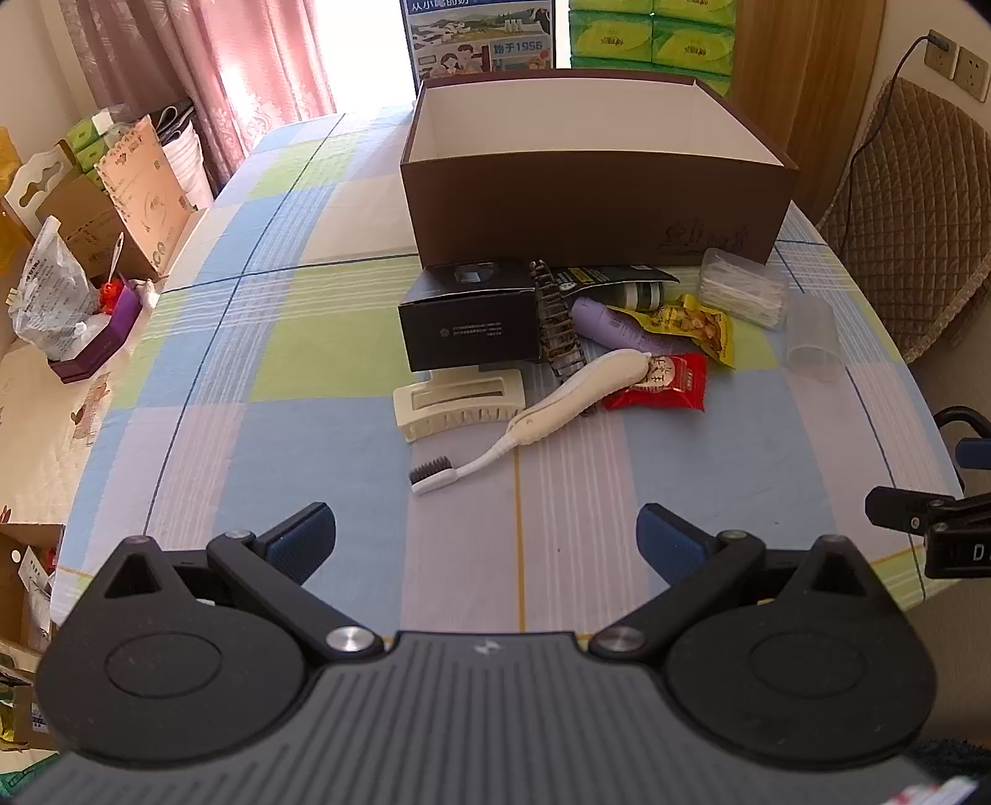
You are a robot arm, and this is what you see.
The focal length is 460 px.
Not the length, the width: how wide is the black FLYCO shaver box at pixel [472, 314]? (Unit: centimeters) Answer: 8.2 cm
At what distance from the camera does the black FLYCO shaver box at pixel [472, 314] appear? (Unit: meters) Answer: 0.273 m
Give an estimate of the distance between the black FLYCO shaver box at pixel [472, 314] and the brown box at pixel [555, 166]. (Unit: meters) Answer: 0.147 m
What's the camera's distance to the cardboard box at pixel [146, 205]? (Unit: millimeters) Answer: 978 mm
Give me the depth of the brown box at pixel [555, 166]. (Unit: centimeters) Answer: 31.8 cm
